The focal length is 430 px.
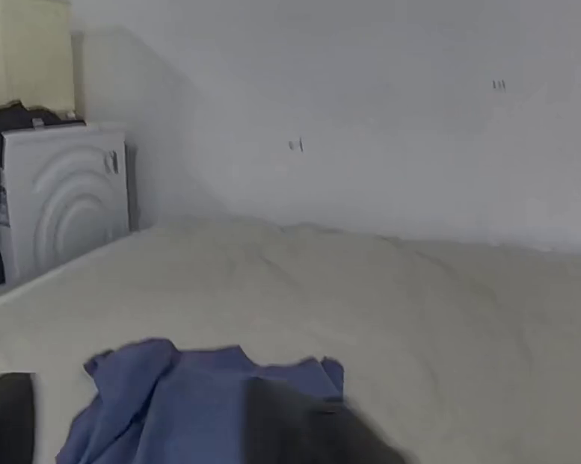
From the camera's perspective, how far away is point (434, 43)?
3.896 ft

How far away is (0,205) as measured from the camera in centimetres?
91.2

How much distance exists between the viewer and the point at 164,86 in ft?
4.744

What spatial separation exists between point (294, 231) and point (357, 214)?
23.7cm

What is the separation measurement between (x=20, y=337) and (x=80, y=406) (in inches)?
8.70

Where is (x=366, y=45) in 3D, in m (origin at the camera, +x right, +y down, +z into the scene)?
(0.263, -0.557, 1.242)

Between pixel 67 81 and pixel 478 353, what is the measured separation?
1.538m

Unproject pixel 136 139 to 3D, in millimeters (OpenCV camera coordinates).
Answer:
(-584, -360, 1537)

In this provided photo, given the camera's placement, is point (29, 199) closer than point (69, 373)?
No

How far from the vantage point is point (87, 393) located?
49.6cm

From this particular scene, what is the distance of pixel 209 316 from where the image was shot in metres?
0.741

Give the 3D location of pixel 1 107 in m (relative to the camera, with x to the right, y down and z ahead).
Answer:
(-0.887, -0.393, 1.070)

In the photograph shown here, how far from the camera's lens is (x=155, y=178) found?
1556mm

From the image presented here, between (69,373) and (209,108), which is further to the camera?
(209,108)

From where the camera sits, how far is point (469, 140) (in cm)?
123.6

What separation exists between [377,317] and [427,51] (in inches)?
33.08

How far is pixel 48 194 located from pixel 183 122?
0.592 m

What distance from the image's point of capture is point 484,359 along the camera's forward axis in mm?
637

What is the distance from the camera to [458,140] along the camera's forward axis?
1.245 metres

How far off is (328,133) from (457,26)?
0.531m

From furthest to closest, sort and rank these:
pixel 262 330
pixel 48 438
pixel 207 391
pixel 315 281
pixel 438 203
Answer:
1. pixel 438 203
2. pixel 315 281
3. pixel 262 330
4. pixel 207 391
5. pixel 48 438

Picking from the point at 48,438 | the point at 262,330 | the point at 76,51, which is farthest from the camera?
the point at 76,51

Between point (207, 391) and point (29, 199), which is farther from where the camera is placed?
point (29, 199)
